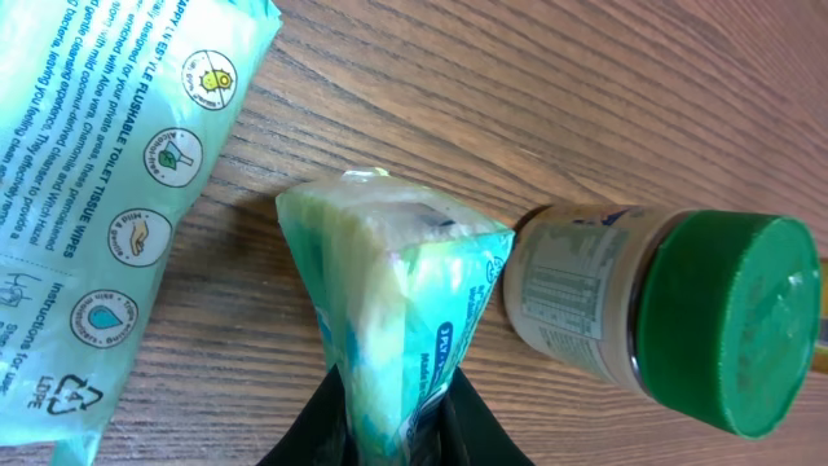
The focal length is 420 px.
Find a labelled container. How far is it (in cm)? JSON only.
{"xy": [663, 297], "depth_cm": 11.9}
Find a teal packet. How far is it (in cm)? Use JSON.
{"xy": [127, 70], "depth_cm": 8.5}
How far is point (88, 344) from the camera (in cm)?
8.9
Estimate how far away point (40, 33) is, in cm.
7.9
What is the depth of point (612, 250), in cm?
13.6
